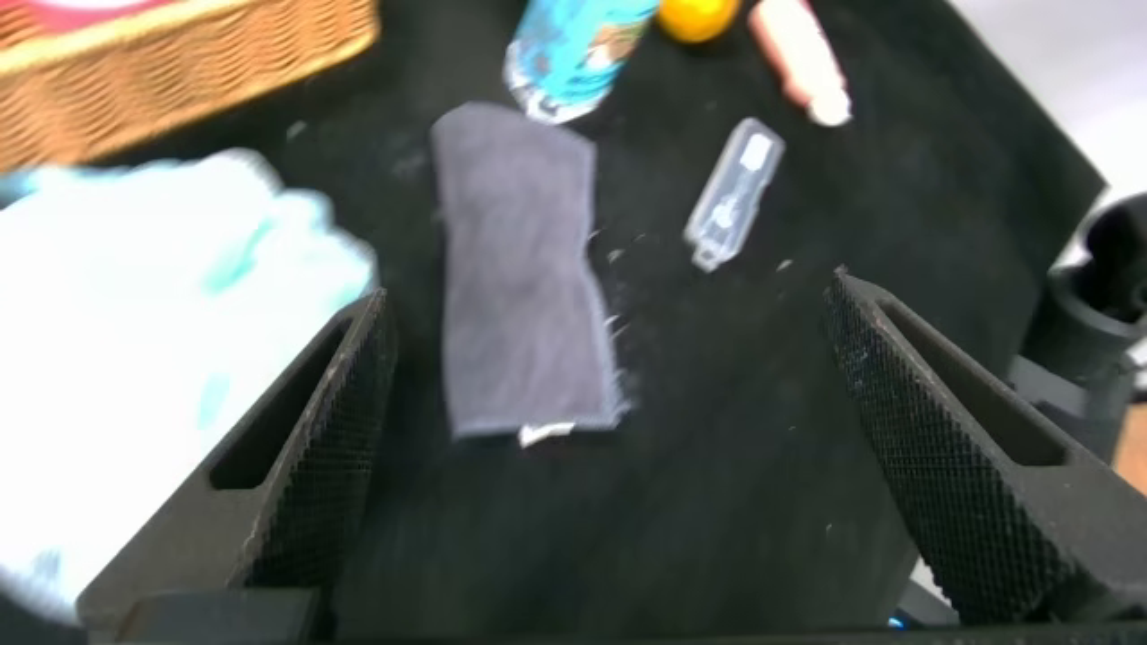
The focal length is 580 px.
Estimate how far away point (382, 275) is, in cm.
30.0
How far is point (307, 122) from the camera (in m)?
0.32
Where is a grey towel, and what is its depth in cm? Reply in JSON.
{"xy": [531, 375], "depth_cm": 28.7}
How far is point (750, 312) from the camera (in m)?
0.38
